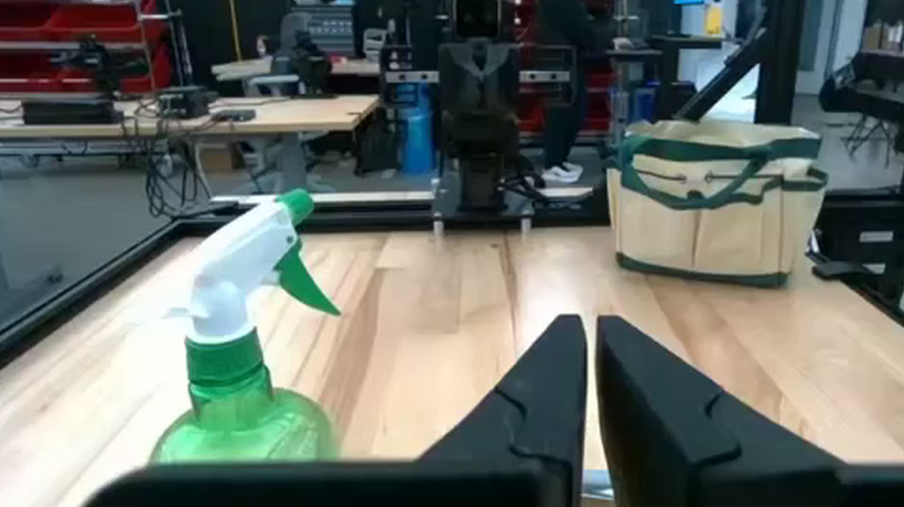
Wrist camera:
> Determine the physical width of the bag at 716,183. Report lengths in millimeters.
Approximately 197 mm.
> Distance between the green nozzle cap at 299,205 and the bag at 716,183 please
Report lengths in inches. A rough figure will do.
Somewhere around 15 in.
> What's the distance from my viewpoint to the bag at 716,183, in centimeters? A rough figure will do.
55 cm from the camera.
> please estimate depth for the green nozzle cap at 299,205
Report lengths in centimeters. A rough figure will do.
Maybe 29 cm.
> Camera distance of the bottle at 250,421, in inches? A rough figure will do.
Somewhere near 10 in.
